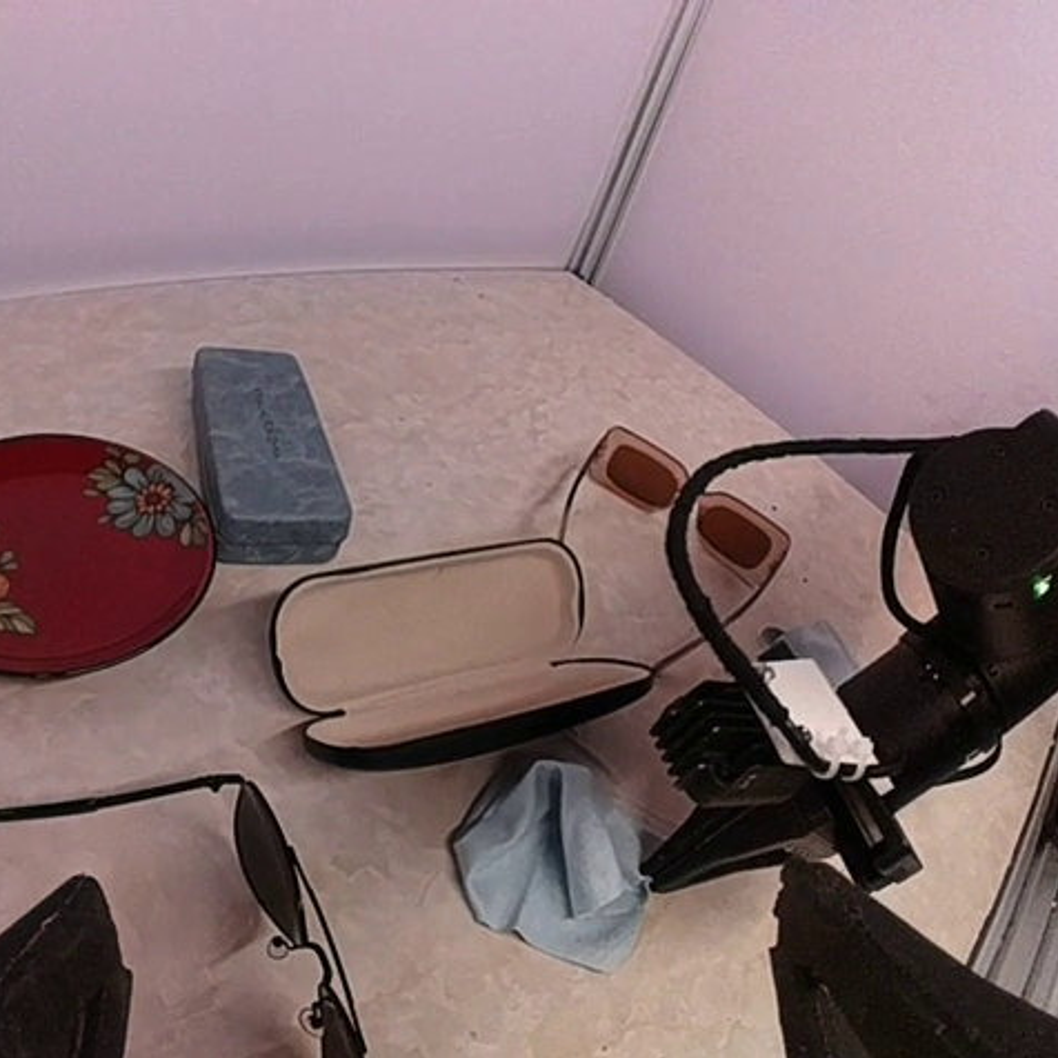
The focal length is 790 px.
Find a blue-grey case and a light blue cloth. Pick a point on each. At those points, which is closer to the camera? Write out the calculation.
Blue-grey case: at (274, 490), depth ≈ 37.8 cm
Light blue cloth: at (547, 850), depth ≈ 30.7 cm
Depths: 30.7 < 37.8
Closer to the camera: light blue cloth
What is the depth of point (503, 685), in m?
0.366
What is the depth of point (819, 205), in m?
0.712
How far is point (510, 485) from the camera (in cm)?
50.2
